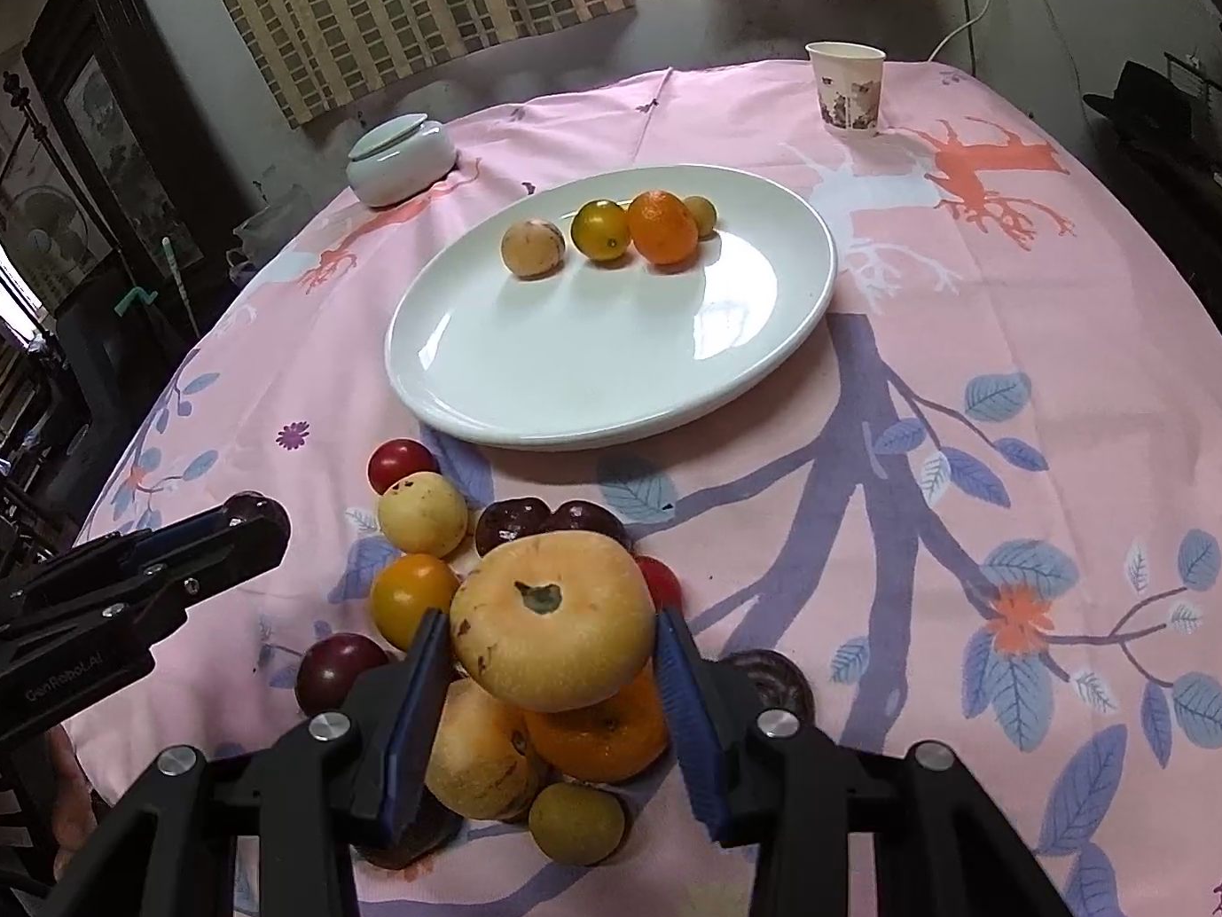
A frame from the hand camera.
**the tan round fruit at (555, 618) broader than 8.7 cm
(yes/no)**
No.

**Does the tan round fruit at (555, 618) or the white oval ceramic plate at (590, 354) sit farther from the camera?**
The white oval ceramic plate.

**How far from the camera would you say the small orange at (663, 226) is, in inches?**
10.8 in.

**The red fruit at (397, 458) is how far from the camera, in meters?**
0.250 m.

